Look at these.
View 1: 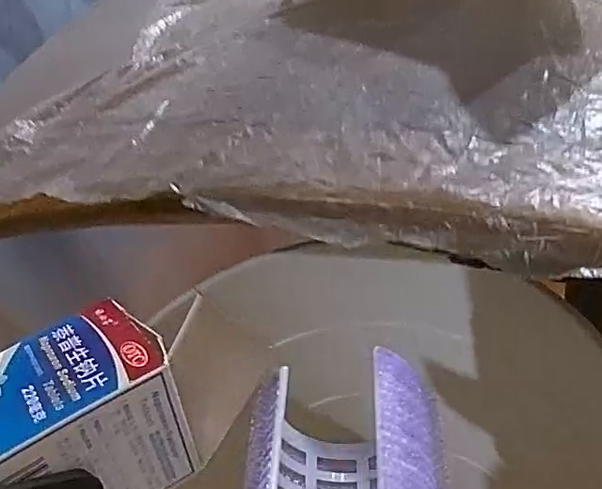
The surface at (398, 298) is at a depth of 270 millimeters.
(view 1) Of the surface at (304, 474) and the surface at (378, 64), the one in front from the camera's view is the surface at (304, 474).
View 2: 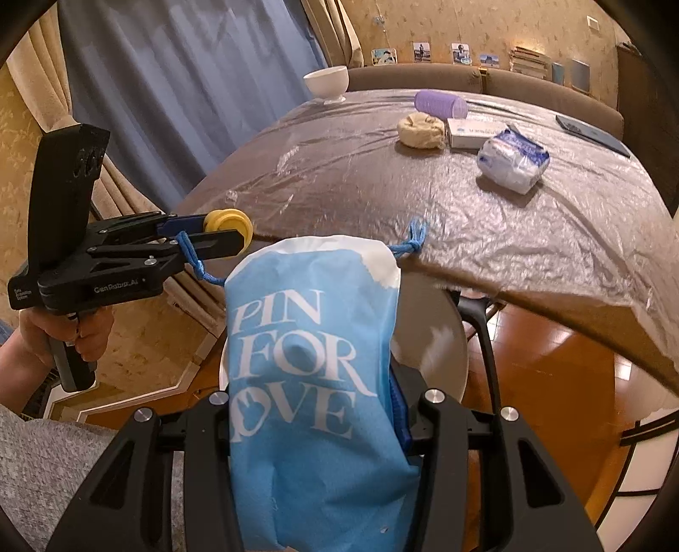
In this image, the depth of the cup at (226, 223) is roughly 168 millimeters.
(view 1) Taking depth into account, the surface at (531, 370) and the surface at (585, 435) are 36 millimeters apart.
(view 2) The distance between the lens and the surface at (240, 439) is 65 millimeters.
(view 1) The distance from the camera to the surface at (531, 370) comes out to 218 millimeters.
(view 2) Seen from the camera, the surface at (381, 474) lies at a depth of 62 millimeters.
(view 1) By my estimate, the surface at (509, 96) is 153 millimeters from the camera.
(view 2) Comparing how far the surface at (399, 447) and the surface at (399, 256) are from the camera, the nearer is the surface at (399, 447).
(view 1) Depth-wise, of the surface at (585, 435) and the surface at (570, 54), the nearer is the surface at (570, 54).
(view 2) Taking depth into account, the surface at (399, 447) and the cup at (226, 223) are 165 millimeters apart.
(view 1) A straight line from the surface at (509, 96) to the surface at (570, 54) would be 34 millimeters long.
